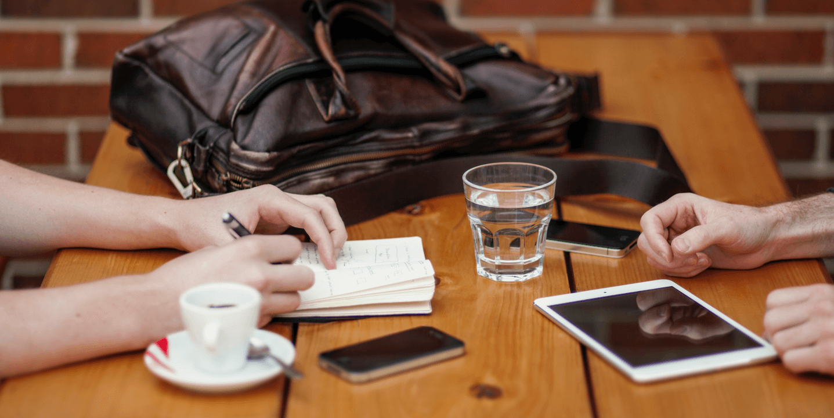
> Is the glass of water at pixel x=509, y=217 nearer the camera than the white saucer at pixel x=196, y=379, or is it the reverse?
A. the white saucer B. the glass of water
A.
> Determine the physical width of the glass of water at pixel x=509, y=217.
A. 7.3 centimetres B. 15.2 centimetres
A.
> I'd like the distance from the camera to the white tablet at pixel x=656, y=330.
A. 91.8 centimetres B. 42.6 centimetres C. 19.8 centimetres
A.
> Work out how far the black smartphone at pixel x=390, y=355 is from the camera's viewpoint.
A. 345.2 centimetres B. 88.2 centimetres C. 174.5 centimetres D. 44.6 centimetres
B.
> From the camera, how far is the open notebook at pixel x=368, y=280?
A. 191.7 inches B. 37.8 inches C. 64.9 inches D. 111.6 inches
B.
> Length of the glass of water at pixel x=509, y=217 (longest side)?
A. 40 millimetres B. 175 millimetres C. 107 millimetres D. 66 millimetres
C.
